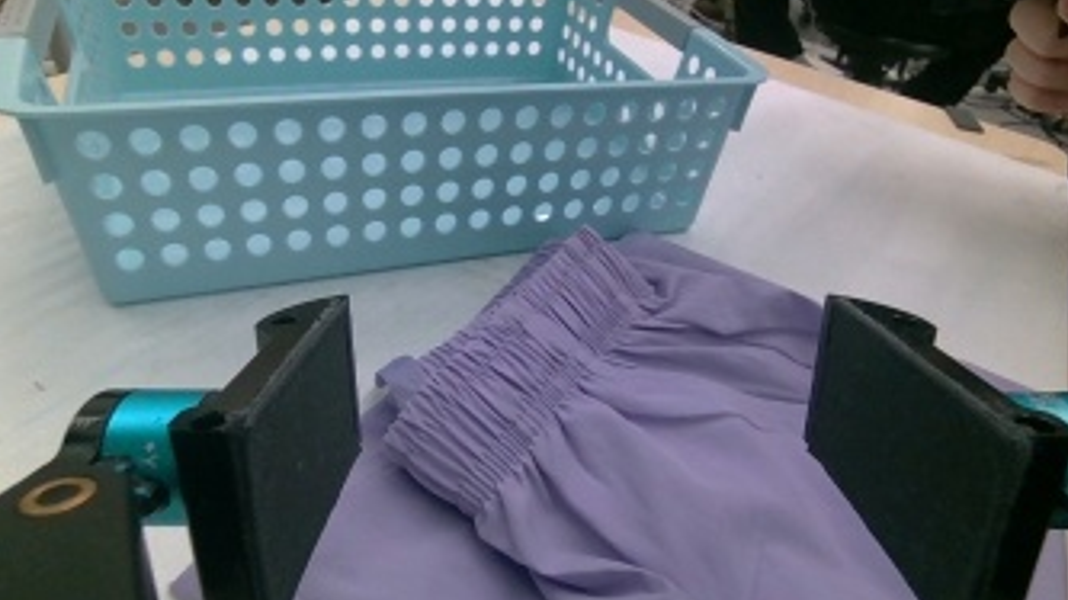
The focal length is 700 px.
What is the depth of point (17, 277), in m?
0.273
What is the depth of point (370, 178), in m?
0.266
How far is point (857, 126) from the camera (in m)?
0.498
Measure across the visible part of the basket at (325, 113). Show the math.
Actual span ≈ 27.6 cm
Edge pixels: (20, 125), (739, 125)
Span in the image = 739 − 20 = 719 px
